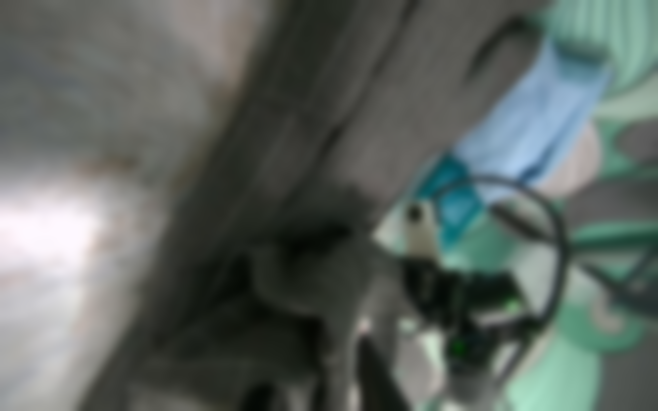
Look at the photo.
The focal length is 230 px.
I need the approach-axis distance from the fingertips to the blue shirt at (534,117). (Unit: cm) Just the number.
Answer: 26.6
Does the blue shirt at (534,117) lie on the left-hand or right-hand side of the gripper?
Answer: right
